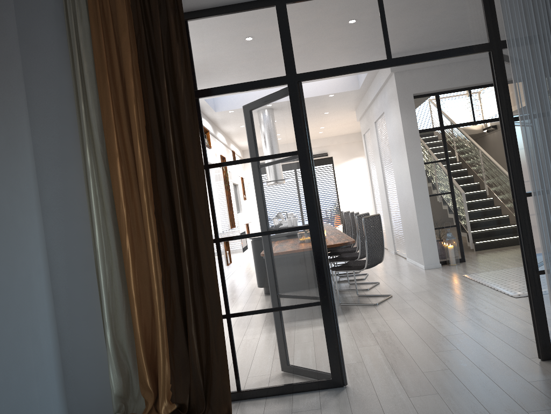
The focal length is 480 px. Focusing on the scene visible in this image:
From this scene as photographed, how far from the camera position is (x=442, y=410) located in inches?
105

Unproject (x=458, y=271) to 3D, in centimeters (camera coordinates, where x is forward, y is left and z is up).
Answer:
(677, -259, -109)

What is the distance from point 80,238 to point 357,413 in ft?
6.69

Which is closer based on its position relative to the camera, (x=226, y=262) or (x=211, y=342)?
(x=211, y=342)

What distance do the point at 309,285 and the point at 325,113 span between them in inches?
340

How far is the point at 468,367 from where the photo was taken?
3.23 meters

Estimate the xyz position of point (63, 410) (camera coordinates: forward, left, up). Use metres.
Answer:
(3.05, 1.35, -1.38)

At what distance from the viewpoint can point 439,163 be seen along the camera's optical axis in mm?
7533

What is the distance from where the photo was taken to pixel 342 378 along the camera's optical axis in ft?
10.5

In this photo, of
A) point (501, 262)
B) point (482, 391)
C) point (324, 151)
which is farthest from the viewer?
point (324, 151)

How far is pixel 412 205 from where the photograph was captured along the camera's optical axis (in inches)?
296

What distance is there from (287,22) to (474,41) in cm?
128

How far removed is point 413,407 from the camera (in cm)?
277

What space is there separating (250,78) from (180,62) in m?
0.53

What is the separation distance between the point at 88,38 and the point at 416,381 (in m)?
3.10

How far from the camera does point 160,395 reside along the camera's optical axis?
2.86 metres

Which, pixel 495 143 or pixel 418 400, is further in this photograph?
pixel 495 143

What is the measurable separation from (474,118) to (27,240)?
6702 mm

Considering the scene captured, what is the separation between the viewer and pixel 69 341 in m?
3.11

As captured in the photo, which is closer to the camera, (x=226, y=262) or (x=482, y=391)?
(x=482, y=391)

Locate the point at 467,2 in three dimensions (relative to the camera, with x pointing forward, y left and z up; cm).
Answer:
(324, -131, 130)

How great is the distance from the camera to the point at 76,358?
310cm

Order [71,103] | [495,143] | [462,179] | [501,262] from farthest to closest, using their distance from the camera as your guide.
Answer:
1. [495,143]
2. [462,179]
3. [501,262]
4. [71,103]
